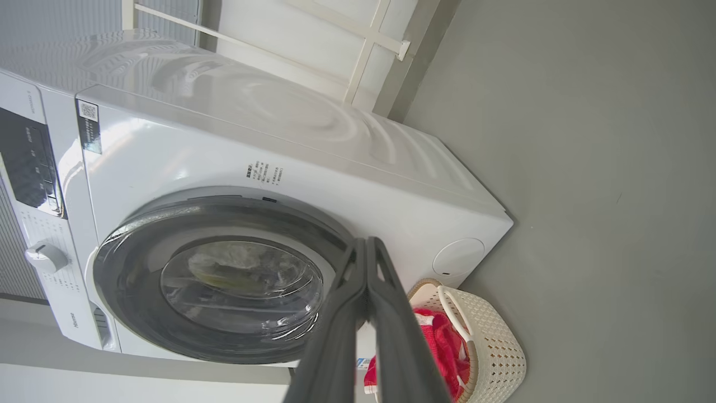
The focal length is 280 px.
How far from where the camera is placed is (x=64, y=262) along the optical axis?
41.9cm

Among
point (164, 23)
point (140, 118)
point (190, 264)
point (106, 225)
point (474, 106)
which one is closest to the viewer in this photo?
point (140, 118)

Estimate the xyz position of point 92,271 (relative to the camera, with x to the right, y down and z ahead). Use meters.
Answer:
(-0.440, 0.116, 0.435)

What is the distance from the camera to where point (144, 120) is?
313 mm

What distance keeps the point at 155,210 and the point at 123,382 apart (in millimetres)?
1386

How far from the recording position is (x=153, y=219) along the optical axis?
34.9cm

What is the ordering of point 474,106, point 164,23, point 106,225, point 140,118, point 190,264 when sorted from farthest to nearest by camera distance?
point 164,23
point 474,106
point 190,264
point 106,225
point 140,118

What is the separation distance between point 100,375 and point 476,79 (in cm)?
182.4

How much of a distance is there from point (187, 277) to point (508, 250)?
1.926ft

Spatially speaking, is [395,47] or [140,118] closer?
[140,118]

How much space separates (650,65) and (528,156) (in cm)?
20.4

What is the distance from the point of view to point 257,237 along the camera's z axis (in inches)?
15.96

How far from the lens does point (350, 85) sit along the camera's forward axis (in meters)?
1.051

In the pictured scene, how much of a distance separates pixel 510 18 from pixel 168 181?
790 millimetres

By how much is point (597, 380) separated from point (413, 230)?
0.302 m

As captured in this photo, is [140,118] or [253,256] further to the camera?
[253,256]

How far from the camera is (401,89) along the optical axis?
1012mm

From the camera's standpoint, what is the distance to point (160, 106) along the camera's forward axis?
0.340 m

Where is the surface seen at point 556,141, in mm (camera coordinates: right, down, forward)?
(340, -102, 455)

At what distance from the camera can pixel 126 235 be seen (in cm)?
35.7

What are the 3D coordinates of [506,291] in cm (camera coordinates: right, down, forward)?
(26.8, 16.2, 48.5)

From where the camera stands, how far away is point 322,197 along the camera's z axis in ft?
1.294
